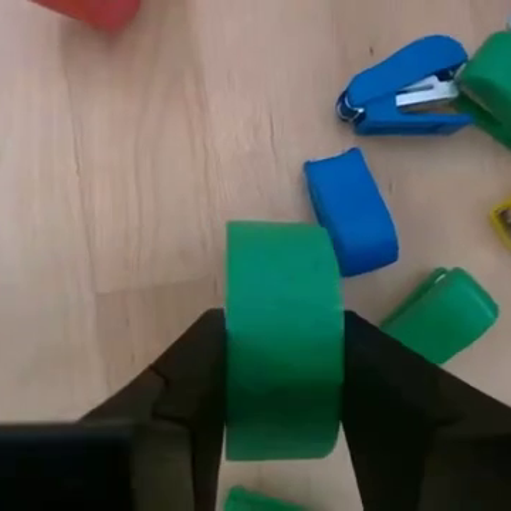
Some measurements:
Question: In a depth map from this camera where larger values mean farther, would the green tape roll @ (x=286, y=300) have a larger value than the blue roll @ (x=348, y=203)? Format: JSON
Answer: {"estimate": "no"}

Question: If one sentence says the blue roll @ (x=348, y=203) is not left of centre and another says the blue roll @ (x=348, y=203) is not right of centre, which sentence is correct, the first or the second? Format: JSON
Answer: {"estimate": "the first"}

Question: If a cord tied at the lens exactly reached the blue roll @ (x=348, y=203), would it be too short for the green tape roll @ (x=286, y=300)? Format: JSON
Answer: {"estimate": "no"}

